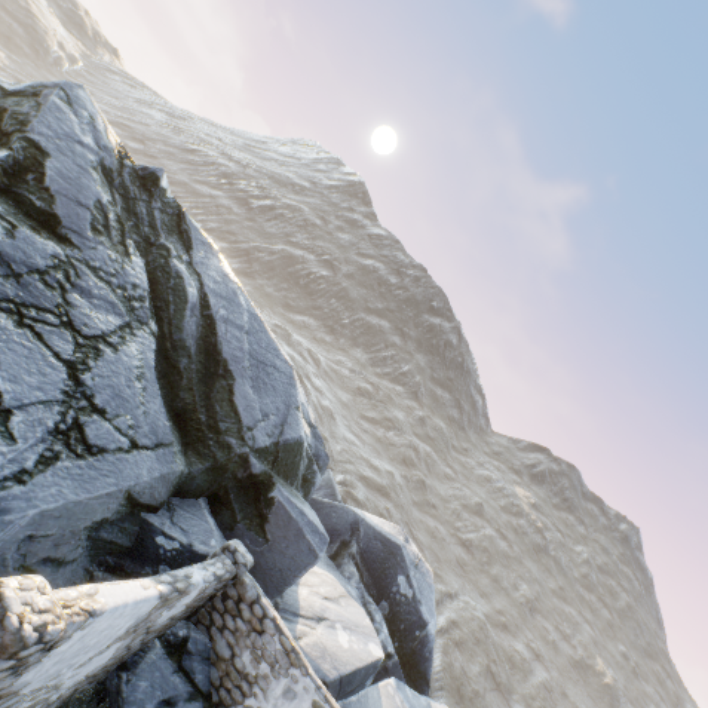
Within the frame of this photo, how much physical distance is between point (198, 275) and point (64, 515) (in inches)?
296

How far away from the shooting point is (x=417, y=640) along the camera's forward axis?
17.5 m

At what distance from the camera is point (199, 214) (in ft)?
253

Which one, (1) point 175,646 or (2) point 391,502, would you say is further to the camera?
(2) point 391,502

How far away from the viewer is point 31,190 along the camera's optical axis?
35.1 ft

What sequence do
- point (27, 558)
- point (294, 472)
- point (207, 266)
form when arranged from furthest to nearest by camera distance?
point (294, 472)
point (207, 266)
point (27, 558)

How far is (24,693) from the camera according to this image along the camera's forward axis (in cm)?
589

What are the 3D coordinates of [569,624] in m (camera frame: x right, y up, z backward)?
(27.98, -35.18, -60.27)

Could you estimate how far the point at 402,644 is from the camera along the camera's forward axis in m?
17.4

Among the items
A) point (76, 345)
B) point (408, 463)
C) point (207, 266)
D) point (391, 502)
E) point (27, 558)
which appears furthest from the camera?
point (408, 463)

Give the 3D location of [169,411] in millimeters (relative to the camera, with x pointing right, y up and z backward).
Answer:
(-4613, -1472, -11969)

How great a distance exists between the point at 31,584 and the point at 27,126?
35.6ft

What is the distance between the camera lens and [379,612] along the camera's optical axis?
54.5 ft

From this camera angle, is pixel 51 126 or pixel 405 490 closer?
pixel 51 126

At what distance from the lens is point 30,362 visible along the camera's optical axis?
8.44 meters

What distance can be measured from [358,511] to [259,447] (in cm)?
855

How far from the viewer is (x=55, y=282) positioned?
32.2 feet

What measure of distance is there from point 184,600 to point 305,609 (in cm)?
573

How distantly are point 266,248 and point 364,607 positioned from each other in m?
71.1

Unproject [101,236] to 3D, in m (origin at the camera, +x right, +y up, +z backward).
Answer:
(-5.95, 2.75, -11.40)

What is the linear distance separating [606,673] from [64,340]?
232ft

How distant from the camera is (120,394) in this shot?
9746mm

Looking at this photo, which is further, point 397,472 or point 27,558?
point 397,472
